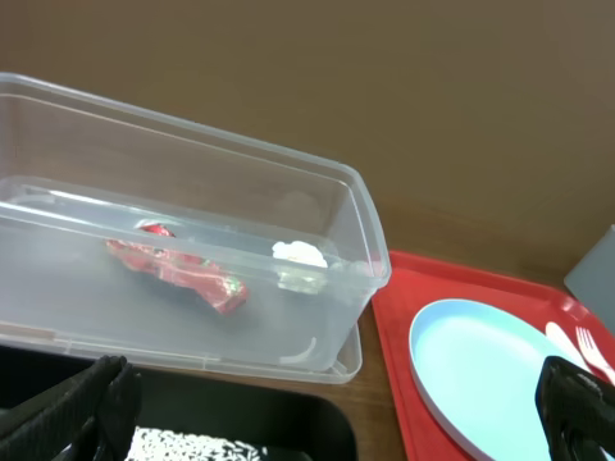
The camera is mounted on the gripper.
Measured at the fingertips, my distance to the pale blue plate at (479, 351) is 33 centimetres.
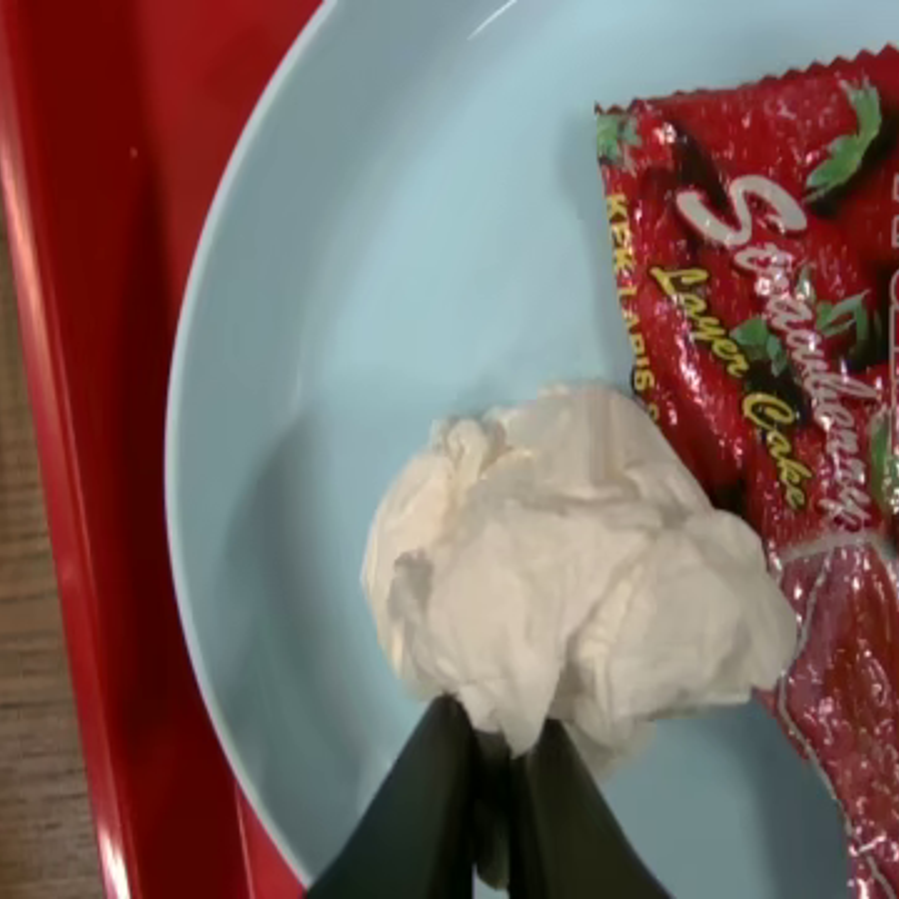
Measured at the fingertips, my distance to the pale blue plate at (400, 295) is 6 centimetres.
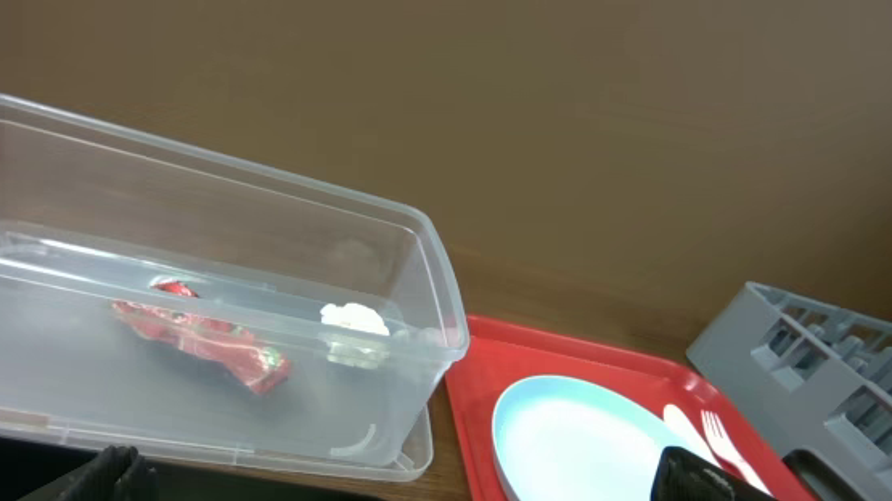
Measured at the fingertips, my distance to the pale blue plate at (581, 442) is 33 centimetres.
